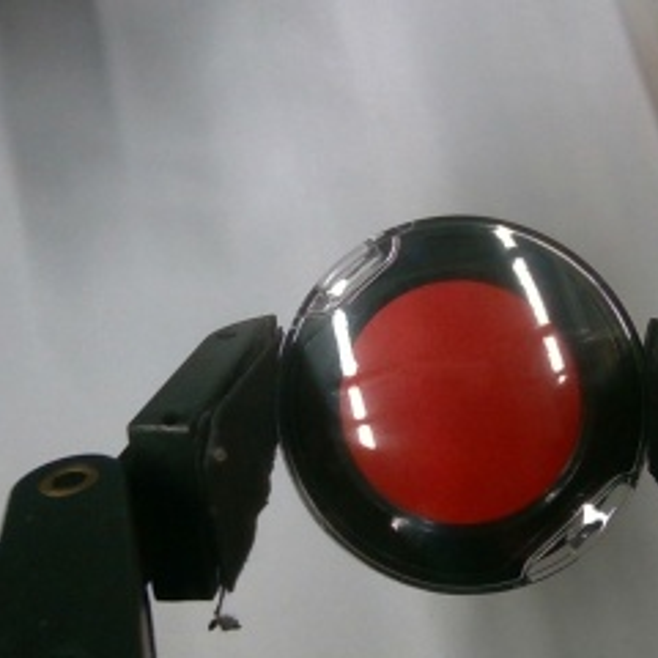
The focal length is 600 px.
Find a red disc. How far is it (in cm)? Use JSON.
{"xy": [459, 390], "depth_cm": 8.4}
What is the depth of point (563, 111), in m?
0.239
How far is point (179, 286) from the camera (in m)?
0.220
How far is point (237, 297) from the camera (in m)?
0.220
